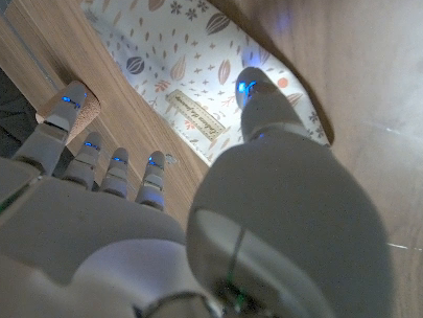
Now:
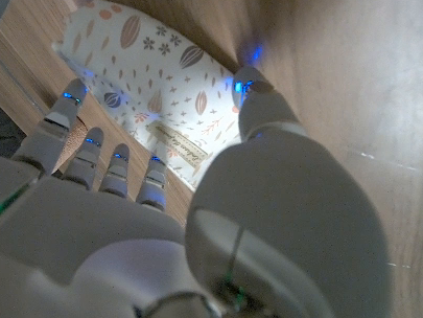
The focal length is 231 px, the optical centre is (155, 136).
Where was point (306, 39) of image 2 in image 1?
[343, 3]
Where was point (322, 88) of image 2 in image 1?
[353, 57]
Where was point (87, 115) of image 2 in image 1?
[103, 88]
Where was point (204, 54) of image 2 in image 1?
[230, 22]
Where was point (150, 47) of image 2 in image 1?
[177, 11]
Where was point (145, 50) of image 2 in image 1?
[172, 14]
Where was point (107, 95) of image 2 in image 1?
[130, 60]
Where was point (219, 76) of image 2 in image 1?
[245, 45]
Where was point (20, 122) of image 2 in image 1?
[31, 98]
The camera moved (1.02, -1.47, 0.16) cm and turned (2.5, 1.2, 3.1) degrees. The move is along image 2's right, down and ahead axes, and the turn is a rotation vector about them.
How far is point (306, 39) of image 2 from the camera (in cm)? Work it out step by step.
Match in image 1: (343, 3)
Lens distortion: small, but non-square pixels can throw off triangulation
Depth ≈ 11.5 cm
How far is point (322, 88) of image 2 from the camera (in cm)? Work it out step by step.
Match in image 1: (353, 57)
Lens distortion: small, but non-square pixels can throw off triangulation
Depth ≈ 12.5 cm
